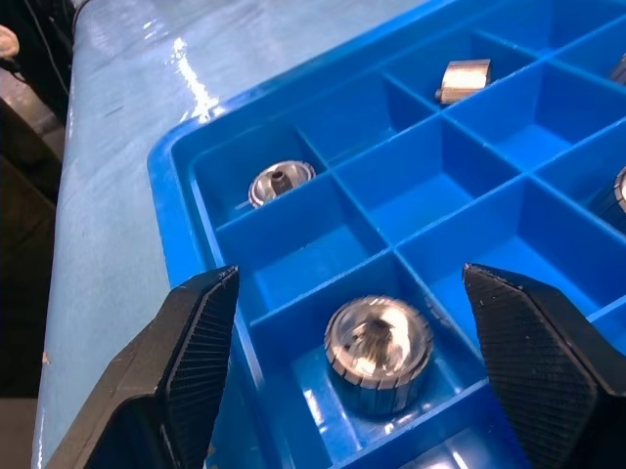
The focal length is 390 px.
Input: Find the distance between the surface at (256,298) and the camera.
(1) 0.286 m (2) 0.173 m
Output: (2) 0.173 m
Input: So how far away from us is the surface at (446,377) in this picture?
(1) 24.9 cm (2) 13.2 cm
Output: (2) 13.2 cm
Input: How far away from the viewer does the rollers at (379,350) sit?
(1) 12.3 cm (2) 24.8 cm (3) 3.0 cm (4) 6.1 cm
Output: (1) 12.3 cm
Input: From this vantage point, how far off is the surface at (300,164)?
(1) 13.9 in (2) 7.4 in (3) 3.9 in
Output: (2) 7.4 in
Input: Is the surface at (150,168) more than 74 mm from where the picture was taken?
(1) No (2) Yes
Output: (2) Yes
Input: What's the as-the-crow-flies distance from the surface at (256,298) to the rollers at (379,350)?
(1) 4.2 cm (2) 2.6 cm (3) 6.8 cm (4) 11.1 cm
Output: (3) 6.8 cm
